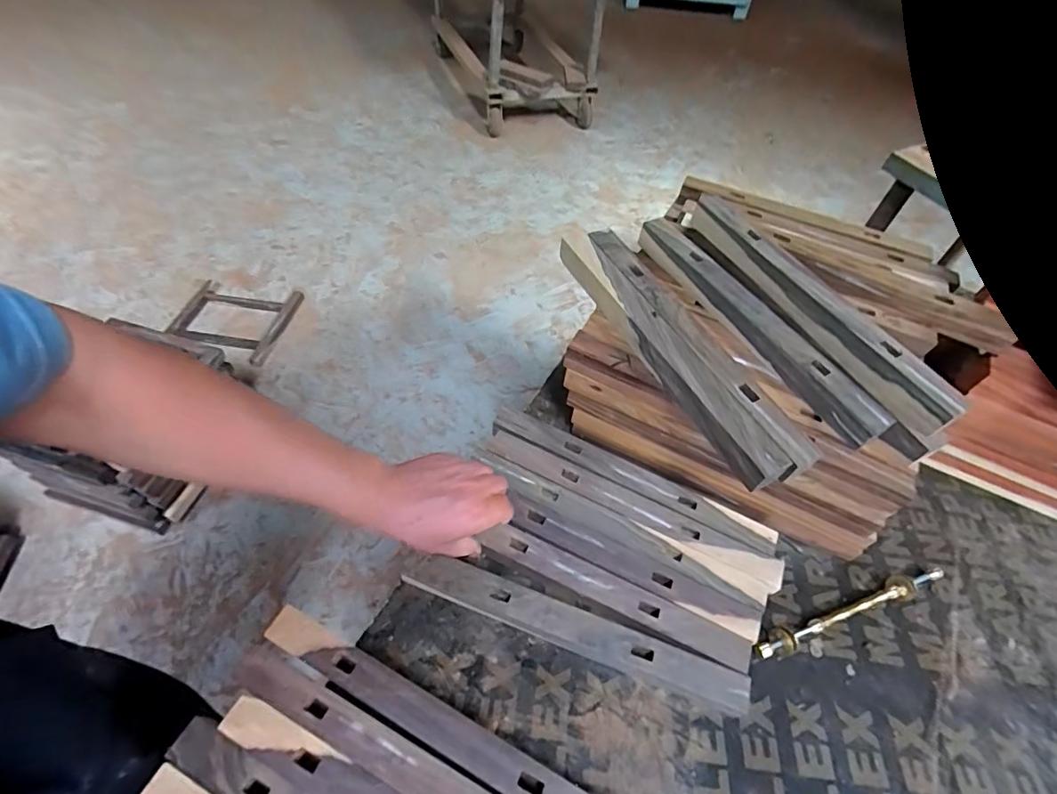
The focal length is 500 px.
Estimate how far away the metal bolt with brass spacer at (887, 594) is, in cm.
50.6
